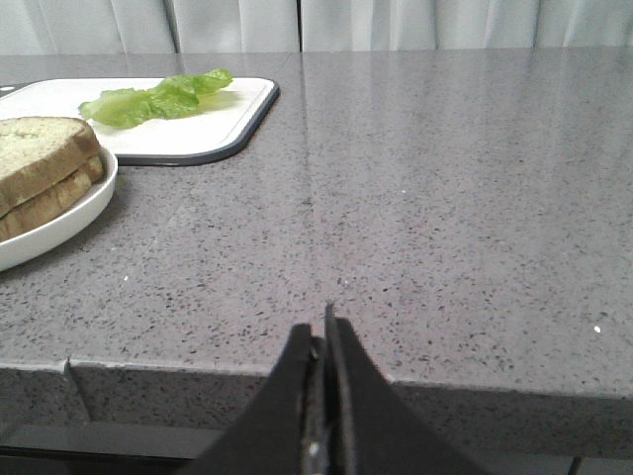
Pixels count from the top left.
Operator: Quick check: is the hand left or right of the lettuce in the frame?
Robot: right
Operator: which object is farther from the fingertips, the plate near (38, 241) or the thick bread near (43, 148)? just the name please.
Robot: the thick bread
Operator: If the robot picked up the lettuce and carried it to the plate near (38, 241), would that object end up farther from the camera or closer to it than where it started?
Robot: closer
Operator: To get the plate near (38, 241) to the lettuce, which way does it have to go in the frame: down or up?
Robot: up
